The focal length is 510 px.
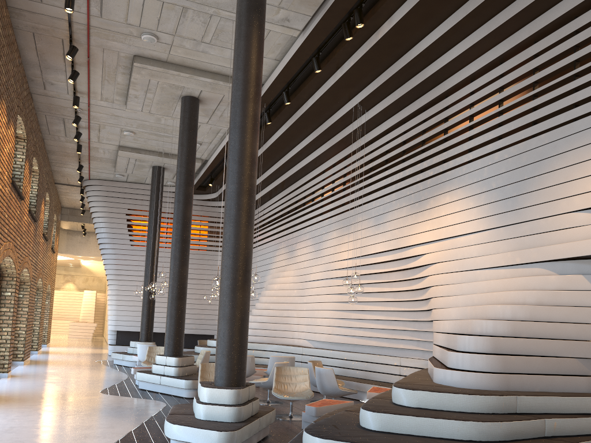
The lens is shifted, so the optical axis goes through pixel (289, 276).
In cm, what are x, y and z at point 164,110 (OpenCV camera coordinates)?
(-277, -366, 1122)

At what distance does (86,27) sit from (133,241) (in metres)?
10.4

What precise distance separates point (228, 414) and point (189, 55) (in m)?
6.58

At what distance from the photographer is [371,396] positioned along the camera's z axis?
8.62m

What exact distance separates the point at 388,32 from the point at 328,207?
4.90 m

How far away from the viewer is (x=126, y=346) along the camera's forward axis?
1806cm

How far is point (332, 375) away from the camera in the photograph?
331 inches

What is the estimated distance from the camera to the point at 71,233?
29161 mm

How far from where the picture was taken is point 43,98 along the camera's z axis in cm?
1125

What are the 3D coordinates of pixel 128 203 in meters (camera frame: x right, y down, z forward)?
(-5.71, -2.60, 18.03)

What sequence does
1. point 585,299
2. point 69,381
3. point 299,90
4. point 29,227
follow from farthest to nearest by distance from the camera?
point 29,227
point 69,381
point 299,90
point 585,299

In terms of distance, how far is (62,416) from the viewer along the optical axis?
720cm

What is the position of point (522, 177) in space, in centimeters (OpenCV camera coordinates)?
(296, -126, 647)

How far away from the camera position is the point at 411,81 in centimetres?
837

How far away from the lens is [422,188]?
333 inches

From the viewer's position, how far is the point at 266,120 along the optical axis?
10.9m

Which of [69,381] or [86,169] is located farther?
[86,169]

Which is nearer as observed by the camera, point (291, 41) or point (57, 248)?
point (291, 41)

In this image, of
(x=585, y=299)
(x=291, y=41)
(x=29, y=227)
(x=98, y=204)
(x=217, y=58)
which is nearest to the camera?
(x=585, y=299)

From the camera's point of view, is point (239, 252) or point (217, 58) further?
point (217, 58)

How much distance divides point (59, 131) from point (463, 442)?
41.9 feet

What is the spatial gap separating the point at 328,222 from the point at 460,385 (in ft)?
23.4

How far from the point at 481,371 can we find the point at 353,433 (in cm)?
171
